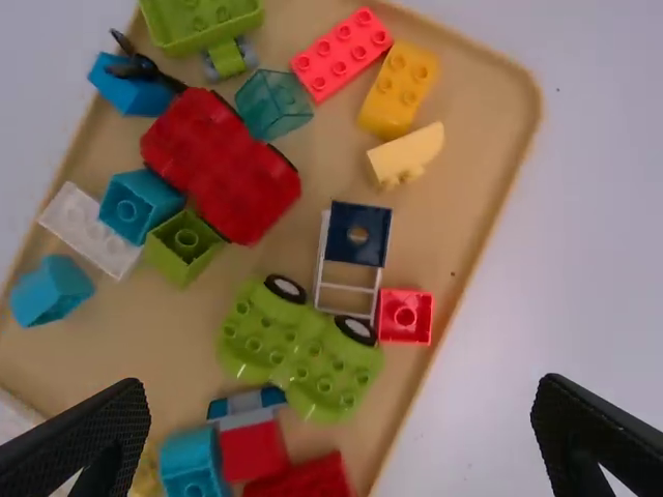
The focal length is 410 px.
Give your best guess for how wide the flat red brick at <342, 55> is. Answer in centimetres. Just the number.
3.4

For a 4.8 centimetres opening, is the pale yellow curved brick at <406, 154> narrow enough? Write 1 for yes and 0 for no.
1

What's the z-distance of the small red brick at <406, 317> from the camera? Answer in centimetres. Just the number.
24.5

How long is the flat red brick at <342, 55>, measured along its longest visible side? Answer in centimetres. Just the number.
6.3

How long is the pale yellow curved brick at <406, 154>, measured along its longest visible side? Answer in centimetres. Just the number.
4.7

